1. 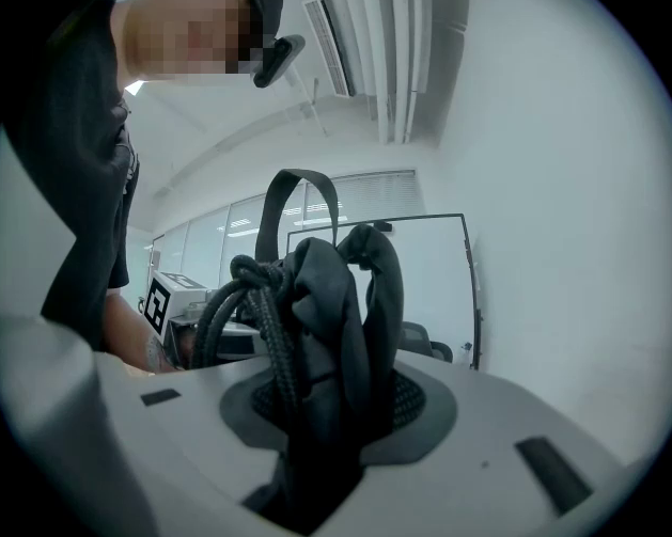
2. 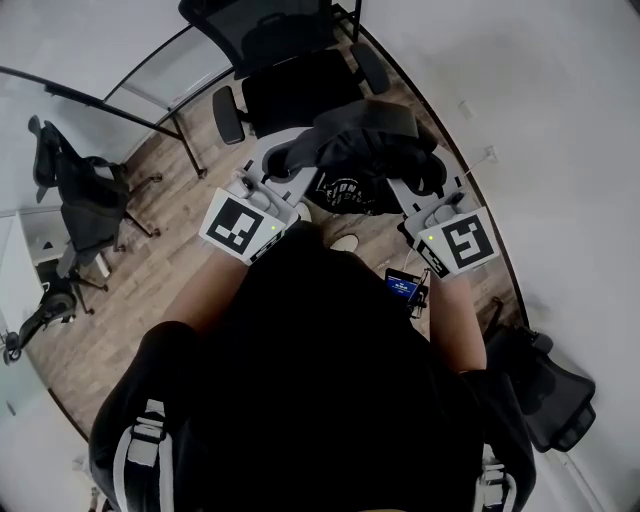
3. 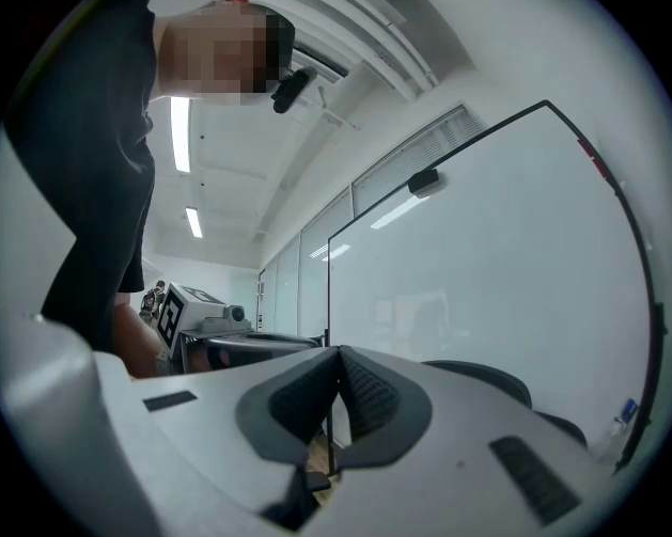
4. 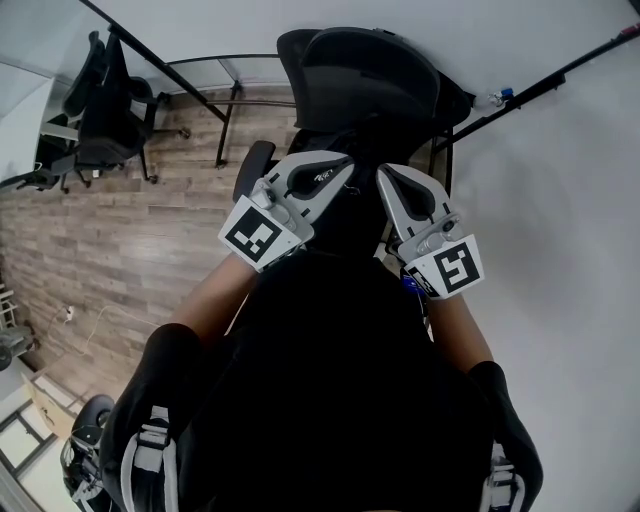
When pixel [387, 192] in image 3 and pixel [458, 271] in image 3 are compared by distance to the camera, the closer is pixel [458, 271] in image 3.
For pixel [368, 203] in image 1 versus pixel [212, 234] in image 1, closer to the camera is pixel [368, 203] in image 1.
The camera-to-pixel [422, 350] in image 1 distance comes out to sixty-two centimetres.
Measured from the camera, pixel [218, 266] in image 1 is one hundred seventy-four centimetres away.
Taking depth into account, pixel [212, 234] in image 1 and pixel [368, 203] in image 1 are two hundred four centimetres apart.
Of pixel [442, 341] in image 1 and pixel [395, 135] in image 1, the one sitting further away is pixel [395, 135] in image 1.
